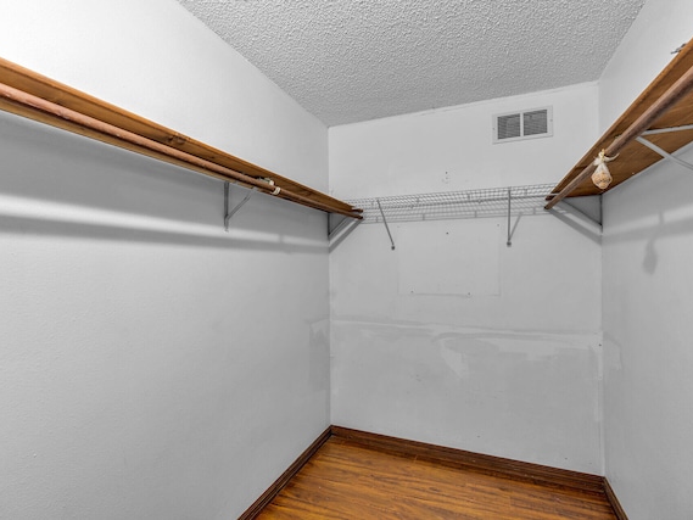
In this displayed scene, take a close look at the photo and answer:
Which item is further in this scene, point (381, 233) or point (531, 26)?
point (381, 233)

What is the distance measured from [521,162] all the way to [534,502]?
6.44ft

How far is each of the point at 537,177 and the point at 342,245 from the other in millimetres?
1359

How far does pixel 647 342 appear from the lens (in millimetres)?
1455

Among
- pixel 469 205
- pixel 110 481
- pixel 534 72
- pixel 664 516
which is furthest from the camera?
pixel 469 205

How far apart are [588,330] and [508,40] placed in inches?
64.8

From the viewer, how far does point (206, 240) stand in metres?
1.50

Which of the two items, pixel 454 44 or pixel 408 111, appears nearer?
pixel 454 44

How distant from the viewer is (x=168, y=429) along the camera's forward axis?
129cm

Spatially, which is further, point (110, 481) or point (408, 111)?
point (408, 111)

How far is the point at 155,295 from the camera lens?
1.25 metres

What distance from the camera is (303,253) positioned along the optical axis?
7.46 ft

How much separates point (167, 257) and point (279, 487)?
151 centimetres

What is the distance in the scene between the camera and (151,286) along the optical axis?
4.08 feet

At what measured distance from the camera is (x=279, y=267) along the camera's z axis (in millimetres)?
2002

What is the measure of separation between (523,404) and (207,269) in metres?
2.03

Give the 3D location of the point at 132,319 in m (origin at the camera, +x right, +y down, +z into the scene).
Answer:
(-0.75, 0.21, 1.17)

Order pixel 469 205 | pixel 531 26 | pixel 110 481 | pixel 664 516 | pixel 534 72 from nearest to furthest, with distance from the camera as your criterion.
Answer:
pixel 110 481 < pixel 664 516 < pixel 531 26 < pixel 534 72 < pixel 469 205

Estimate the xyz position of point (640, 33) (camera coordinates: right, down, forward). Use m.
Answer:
(1.23, -0.95, 1.45)

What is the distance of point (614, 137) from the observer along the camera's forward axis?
117cm

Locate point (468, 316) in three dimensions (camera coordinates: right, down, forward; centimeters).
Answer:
(80, 37, 225)

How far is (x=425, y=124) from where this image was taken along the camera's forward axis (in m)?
2.35

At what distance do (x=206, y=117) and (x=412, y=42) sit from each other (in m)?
1.03
